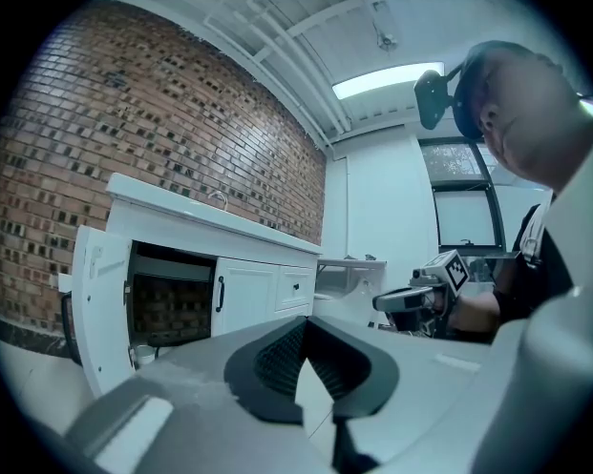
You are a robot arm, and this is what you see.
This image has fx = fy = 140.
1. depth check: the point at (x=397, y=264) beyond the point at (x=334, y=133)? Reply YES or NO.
NO
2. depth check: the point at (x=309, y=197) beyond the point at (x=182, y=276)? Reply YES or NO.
YES
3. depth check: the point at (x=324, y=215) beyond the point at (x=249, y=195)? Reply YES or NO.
YES
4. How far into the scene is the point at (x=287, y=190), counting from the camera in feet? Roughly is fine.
5 ft
